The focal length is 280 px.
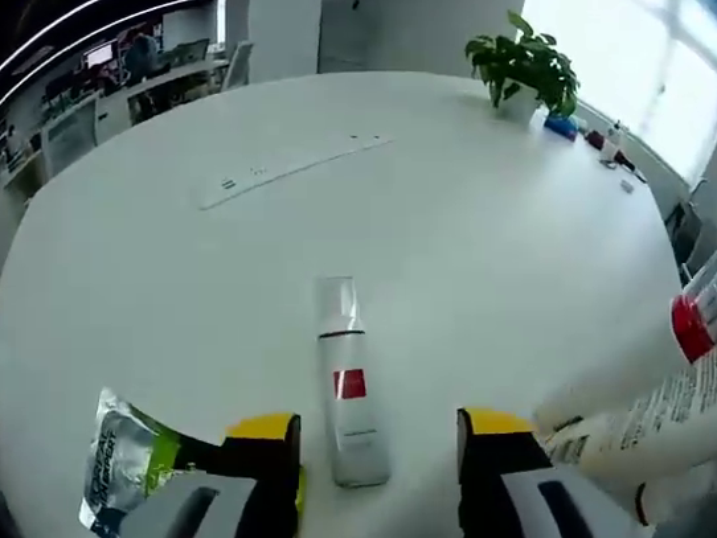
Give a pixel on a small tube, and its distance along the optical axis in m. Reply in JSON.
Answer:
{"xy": [349, 390], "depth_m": 0.128}

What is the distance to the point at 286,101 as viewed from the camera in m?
0.52

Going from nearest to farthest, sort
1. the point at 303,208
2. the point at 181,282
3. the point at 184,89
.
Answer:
the point at 181,282
the point at 303,208
the point at 184,89

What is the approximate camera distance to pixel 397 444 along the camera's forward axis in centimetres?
13.4

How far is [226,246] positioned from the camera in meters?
0.22

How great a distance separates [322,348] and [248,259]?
111 millimetres

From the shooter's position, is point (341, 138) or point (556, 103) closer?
point (341, 138)

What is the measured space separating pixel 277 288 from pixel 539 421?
0.21 m

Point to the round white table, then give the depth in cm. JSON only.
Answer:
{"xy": [471, 231], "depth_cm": 26.1}

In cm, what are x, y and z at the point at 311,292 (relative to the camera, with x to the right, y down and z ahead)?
(-3.4, 1.7, 19.9)

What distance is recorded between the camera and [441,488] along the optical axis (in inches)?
4.56

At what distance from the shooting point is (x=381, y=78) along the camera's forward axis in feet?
2.53

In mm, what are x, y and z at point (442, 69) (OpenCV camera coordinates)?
(724, -1809, 1960)

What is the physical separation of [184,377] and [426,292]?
7.24 inches

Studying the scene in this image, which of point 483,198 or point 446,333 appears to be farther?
point 483,198

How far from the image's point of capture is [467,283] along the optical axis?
8.51 inches

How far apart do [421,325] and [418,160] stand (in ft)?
0.82

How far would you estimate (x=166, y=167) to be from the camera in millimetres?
320

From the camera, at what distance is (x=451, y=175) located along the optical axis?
13.23 inches
